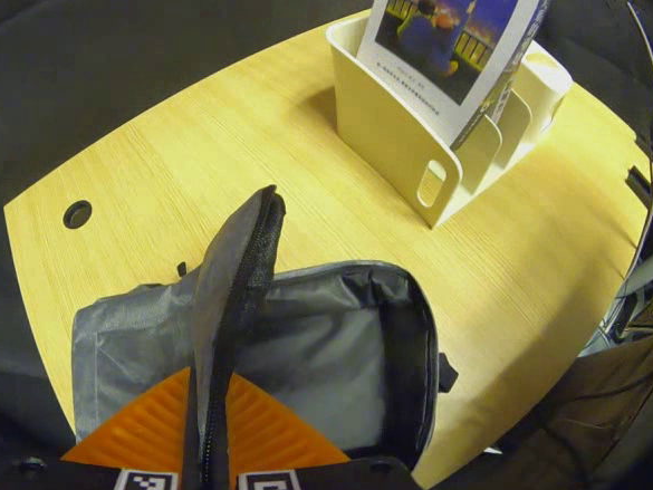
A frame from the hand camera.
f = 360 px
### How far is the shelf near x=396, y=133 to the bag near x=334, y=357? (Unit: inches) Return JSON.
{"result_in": 11.7}

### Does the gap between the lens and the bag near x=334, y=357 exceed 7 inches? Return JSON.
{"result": true}

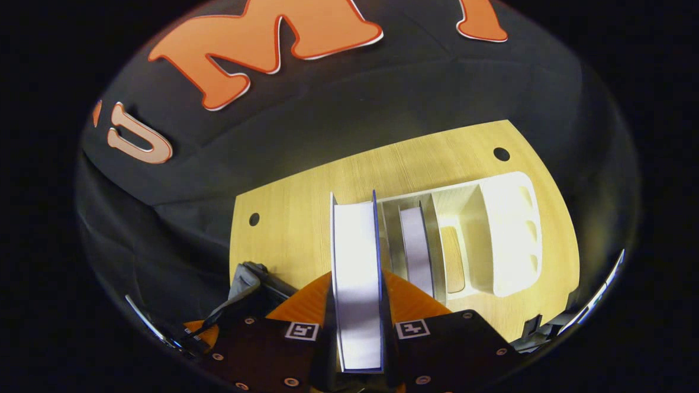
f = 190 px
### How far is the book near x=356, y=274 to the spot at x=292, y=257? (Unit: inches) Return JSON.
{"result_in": 18.1}

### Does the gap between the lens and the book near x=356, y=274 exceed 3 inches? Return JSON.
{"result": true}

